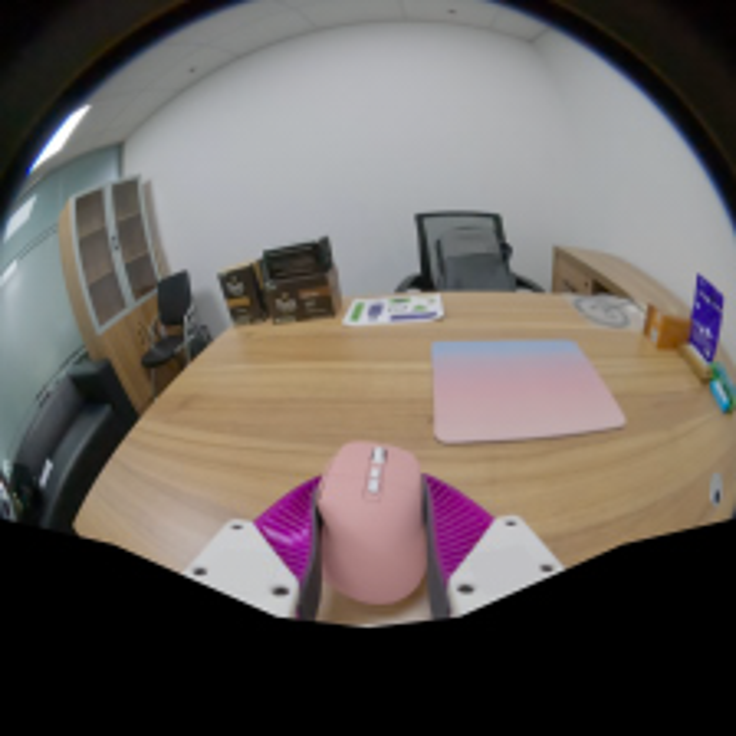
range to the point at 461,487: 0.242m
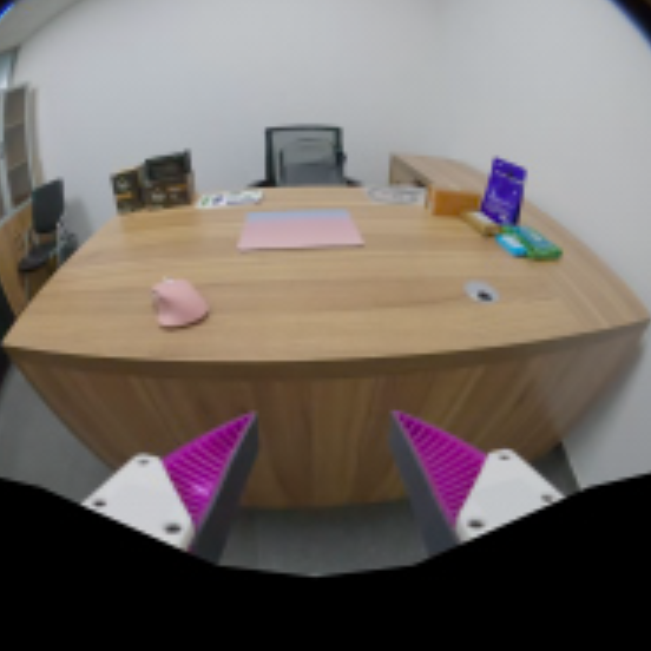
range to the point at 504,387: 0.485m
